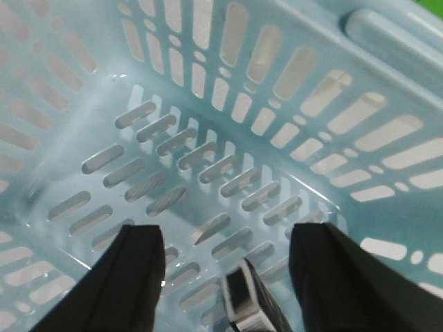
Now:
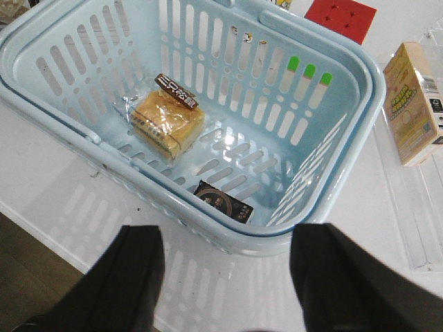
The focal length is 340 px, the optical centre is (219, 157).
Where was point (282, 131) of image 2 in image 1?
[341, 179]
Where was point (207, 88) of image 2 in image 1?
[211, 96]
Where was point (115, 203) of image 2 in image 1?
hidden
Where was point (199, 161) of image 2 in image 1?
[199, 218]
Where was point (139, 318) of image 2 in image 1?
on the gripper
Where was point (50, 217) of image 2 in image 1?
out of view
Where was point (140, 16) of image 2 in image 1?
out of view
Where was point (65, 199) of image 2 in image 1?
out of view
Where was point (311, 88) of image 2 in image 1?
[430, 164]
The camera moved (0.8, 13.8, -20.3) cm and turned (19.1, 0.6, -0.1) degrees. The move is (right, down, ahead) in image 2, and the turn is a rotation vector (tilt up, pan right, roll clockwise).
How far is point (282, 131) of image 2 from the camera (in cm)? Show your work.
Same point in image 1: (341, 179)
Lens distortion: small
Corrected for the turn = (341, 179) rotated by (-19.1, -0.6, 0.1) degrees = (347, 300)
Parallax in y = 300 - 131 = 169 px
Pixels from centre = 300 - 157 = 143 px
Depth = (focal length · move down - pixels from centre · move ahead) / parallax = (340 · 13.8 - 143 · (-20.3)) / 169 = (4692 - (-2902.9)) / 169 = 7594.9 / 169 = 44.9 cm
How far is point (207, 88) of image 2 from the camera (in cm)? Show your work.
Same point in image 1: (211, 96)
Lens distortion: small
Corrected for the turn = (211, 96) rotated by (-19.1, -0.6, 0.1) degrees = (207, 210)
Parallax in y = 210 - 88 = 122 px
Pixels from centre = 210 - 157 = 53 px
Depth = (focal length · move down - pixels from centre · move ahead) / parallax = (340 · 13.8 - 53 · (-20.3)) / 122 = (4692 - (-1075.9)) / 122 = 5767.9 / 122 = 47.3 cm
